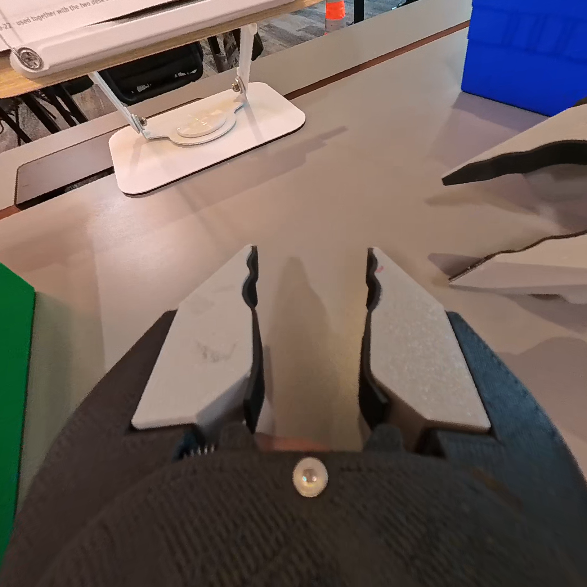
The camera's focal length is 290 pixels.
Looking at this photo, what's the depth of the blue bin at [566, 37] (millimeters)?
212 millimeters
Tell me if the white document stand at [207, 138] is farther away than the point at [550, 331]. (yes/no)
yes
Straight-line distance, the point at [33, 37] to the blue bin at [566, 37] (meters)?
0.403 meters
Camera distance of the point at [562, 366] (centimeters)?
15.1 centimeters
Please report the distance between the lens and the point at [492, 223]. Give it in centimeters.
20.8 centimeters
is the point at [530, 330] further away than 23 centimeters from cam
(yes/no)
no
